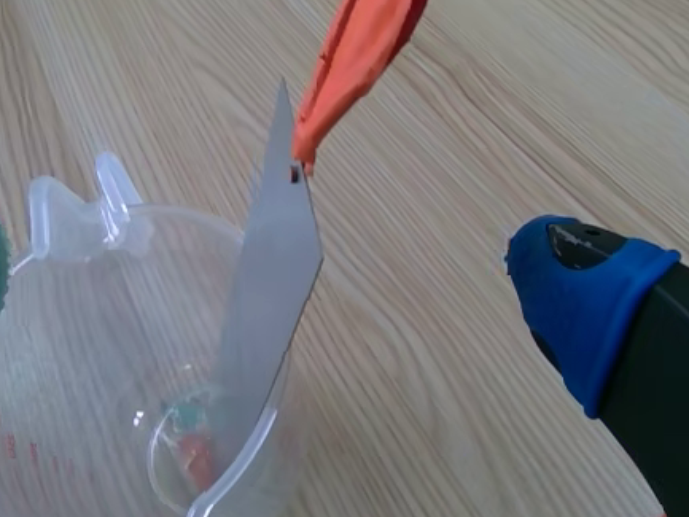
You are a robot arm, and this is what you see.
| point (567, 18) depth value | 315 millimetres |
| sensor-to-point (389, 513) distance | 212 millimetres |
| point (320, 113) compared to the metal plate at (274, 272), nearer | point (320, 113) |
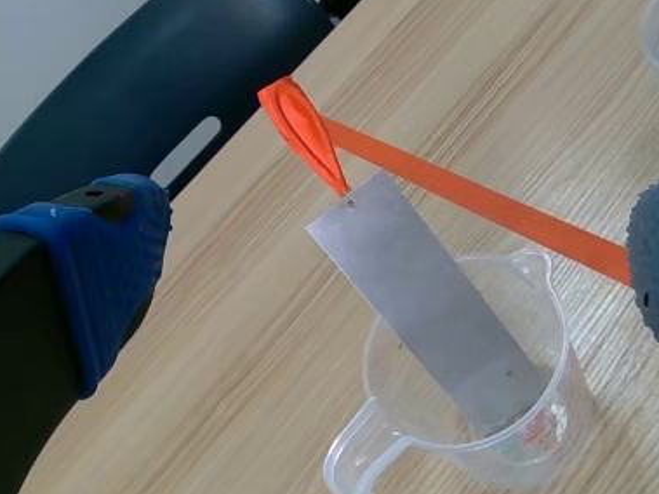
| point (326, 216) depth value | 306 millimetres |
| sensor-to-point (546, 183) distance | 431 millimetres |
| point (548, 33) compared to point (437, 334), nearer | point (437, 334) |
